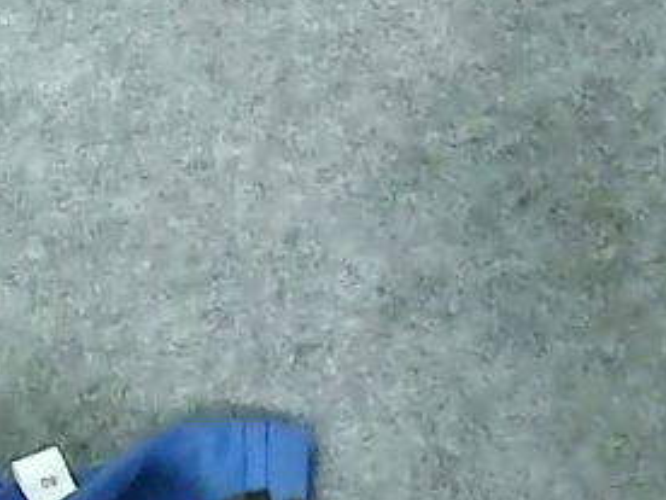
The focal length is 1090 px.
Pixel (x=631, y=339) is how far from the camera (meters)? 0.315 m
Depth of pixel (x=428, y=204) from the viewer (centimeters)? 33.2 cm
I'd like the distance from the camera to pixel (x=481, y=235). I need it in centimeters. 32.8 cm
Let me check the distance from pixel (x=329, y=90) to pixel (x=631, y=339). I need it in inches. 4.7 in
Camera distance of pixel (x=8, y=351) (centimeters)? 33.1 cm
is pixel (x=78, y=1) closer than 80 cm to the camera yep
